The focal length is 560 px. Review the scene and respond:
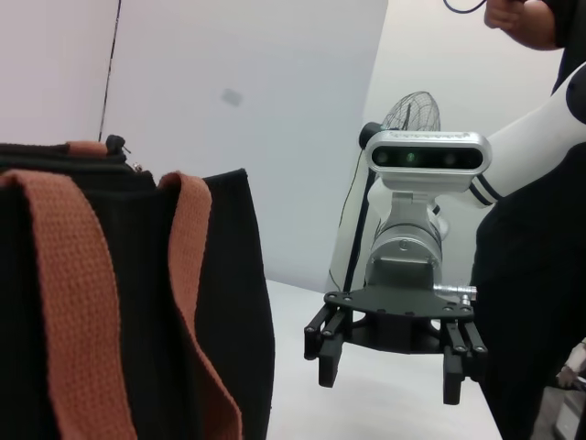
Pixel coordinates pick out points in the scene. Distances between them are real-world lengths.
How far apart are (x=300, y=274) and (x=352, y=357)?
26.5cm

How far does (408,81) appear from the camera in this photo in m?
2.43

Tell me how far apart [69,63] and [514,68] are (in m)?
2.08

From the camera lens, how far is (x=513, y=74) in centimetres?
237.8

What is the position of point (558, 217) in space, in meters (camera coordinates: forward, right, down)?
(0.849, 0.410, -0.007)

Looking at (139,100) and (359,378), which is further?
(139,100)

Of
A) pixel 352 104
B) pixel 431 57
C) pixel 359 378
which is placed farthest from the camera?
pixel 431 57

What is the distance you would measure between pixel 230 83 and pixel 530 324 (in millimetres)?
611

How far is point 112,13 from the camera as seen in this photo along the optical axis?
0.86 meters

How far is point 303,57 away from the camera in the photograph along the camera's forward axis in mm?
853

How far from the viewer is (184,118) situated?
888mm

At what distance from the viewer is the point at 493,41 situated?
7.762ft

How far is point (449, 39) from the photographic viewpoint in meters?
2.38

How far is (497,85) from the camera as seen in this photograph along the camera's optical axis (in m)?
2.40

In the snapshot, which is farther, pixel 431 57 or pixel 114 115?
pixel 431 57

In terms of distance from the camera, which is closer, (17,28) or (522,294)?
(17,28)

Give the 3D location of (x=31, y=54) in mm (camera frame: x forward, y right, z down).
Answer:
(692, -313, -206)

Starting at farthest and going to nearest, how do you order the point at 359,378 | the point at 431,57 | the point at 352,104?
the point at 431,57
the point at 352,104
the point at 359,378

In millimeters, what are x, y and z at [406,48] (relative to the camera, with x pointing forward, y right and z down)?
(2404, 514, -747)

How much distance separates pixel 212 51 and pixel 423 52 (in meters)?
1.75

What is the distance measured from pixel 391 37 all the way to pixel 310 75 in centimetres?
169.4

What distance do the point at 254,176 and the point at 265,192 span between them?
3.2 cm

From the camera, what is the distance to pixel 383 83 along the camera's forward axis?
8.009 ft
